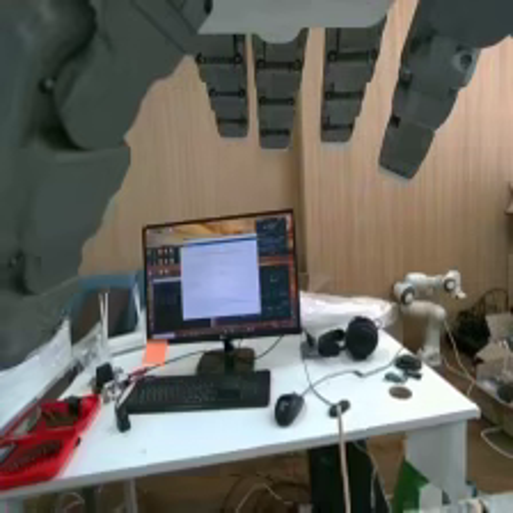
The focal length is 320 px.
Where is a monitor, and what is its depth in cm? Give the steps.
Position in the image: (225, 280)
Opposite edges: (147, 286), (296, 278)
Span in pixels = √((296 − 147)² + (286 − 278)²) = 149 px
Physical span ≈ 52.0 cm
Distance = focal length × physical span / span in pixels = 320 × 52.0 / 149 = 111.7 cm
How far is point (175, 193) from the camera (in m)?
2.722
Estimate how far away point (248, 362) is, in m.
1.077
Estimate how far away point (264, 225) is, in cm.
108.5
